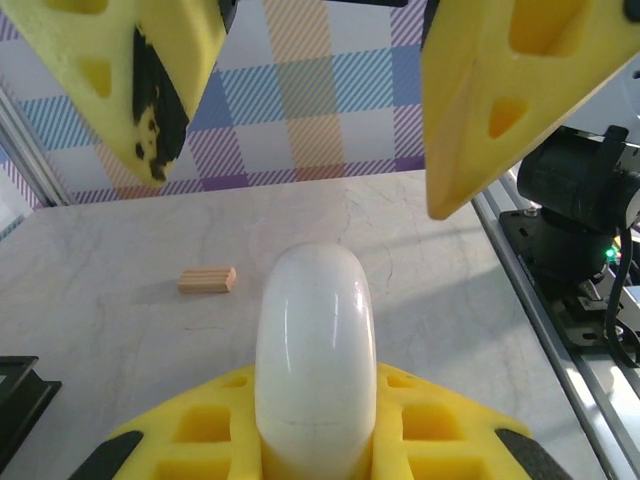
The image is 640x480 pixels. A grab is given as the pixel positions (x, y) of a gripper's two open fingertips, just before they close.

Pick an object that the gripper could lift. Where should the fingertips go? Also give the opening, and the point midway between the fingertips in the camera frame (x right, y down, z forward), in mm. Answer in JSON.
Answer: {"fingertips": [[171, 285], [246, 278]], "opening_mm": 90, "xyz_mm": [-121, 47, 451]}

